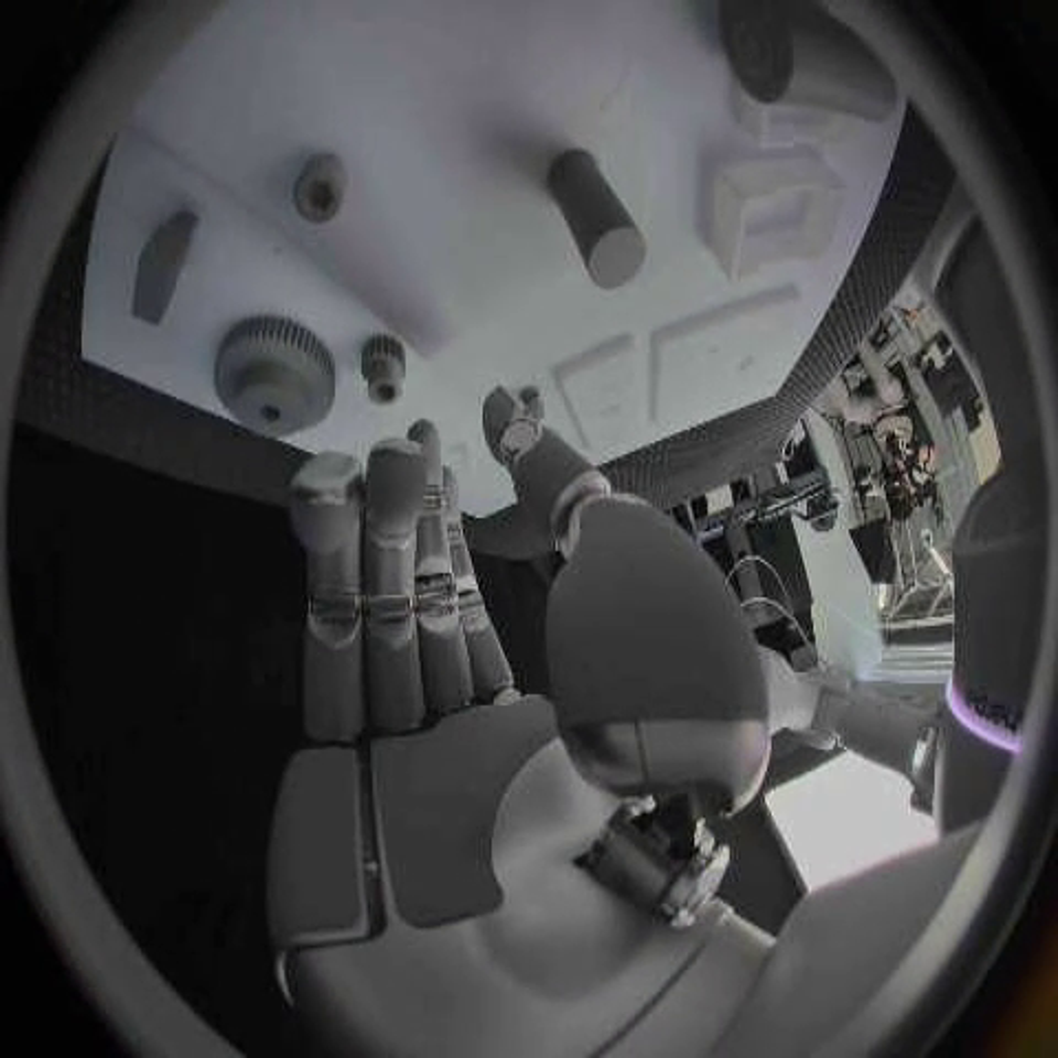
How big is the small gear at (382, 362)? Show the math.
Actual size ~ 2.6 cm
Opposite edges: (382, 336), (382, 404)
Size in pixels = 404 - 336 = 68 px
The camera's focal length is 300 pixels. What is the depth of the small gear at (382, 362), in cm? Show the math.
Depth = focal length * actual size / size in pixels = 300 * 2.6 / 68 = 11.5 cm
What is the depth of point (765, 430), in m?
0.34
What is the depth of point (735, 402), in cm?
25.0
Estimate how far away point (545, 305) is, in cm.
12.9
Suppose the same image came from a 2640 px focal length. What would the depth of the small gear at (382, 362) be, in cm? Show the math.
Depth = focal length * actual size / size in pixels = 2640 * 2.6 / 68 = 100.9 cm
